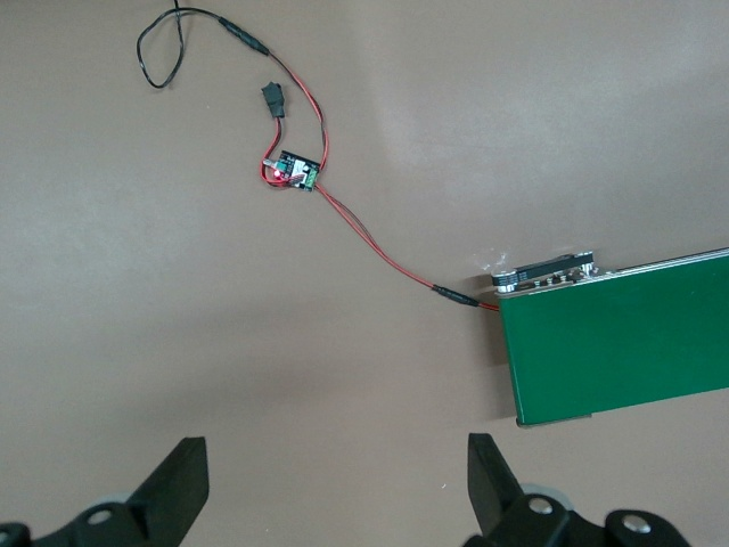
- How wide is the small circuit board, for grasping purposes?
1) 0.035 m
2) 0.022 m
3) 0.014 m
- 1
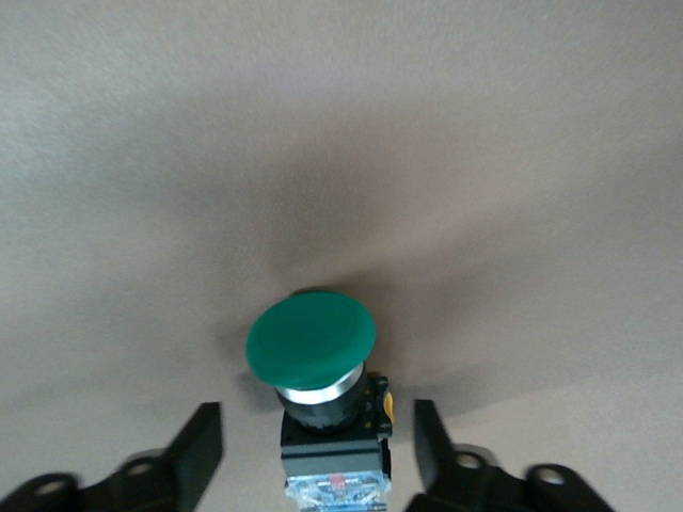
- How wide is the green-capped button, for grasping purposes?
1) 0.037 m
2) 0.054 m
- 1
